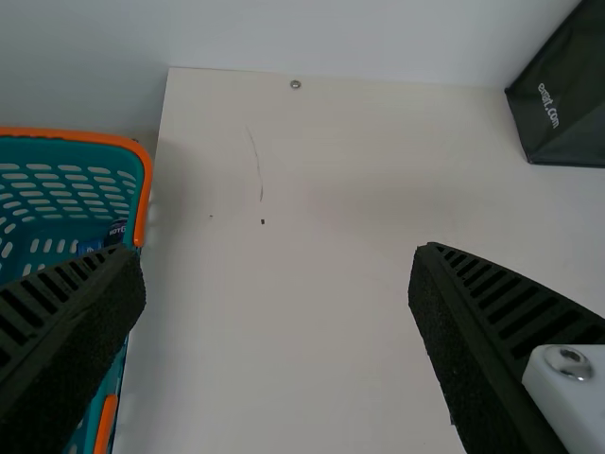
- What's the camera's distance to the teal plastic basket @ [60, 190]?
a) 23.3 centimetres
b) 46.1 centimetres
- b)
